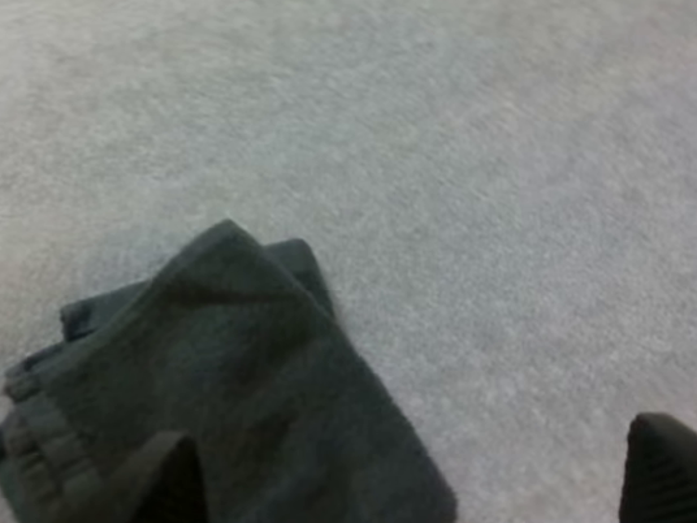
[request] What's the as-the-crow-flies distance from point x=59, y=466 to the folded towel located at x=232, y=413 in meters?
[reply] 0.068
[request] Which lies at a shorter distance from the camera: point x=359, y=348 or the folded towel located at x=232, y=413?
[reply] folded towel located at x=232, y=413
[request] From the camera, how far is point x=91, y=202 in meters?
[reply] 0.410
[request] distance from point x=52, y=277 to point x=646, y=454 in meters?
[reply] 0.355
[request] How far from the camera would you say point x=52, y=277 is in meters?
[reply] 0.399
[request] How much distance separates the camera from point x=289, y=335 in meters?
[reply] 0.327
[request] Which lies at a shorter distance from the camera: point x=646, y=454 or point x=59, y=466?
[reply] point x=646, y=454
